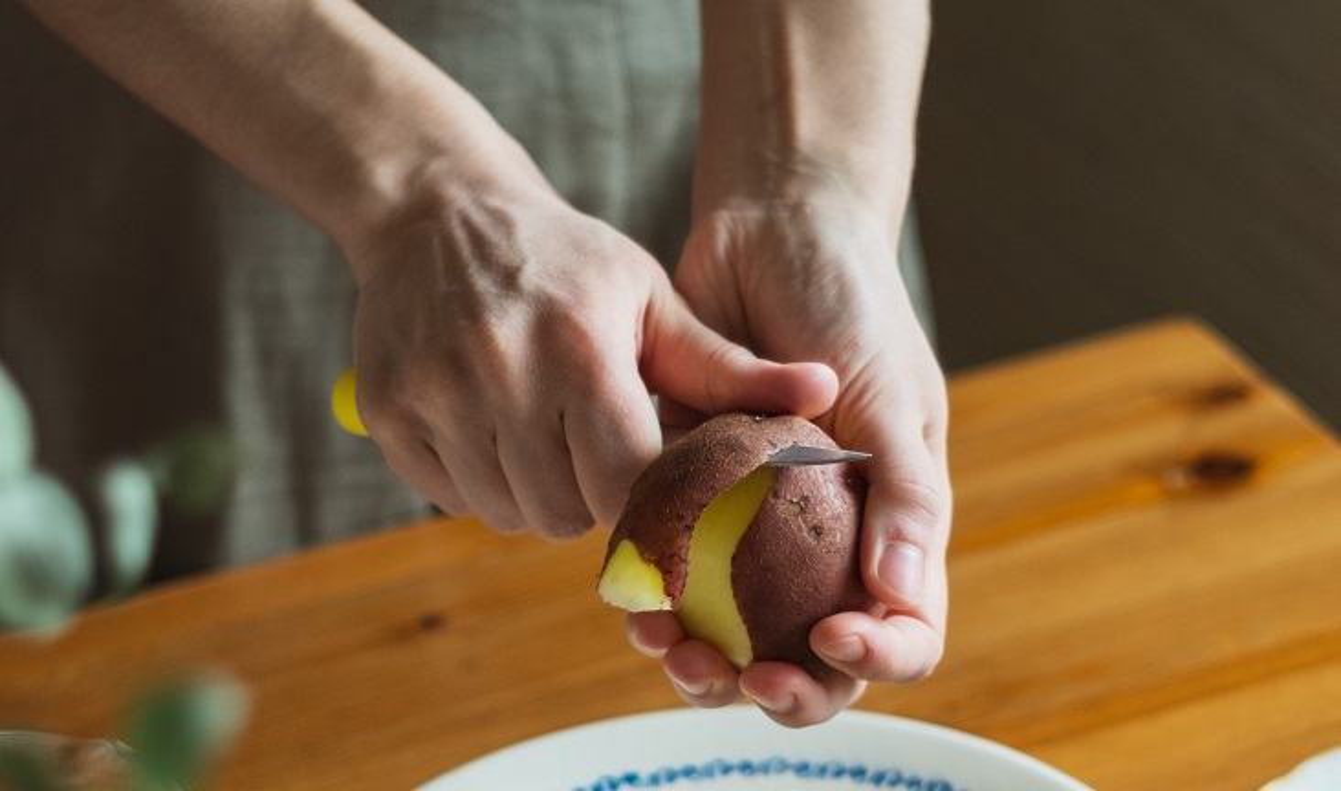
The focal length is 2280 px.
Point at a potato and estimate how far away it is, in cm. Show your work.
Pixel: (741, 539)
Opposite edges: (616, 524), (854, 553)
Apparent size = sqrt((854 - 616)^2 + (553 - 524)^2) = 240 px
Actual size: about 6.5 cm
Distance from the camera = focal length * actual size / apparent size = 2280 * 6.5 / 240 = 61.8 cm
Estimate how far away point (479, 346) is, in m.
0.66
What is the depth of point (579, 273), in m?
0.68
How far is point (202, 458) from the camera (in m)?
0.39
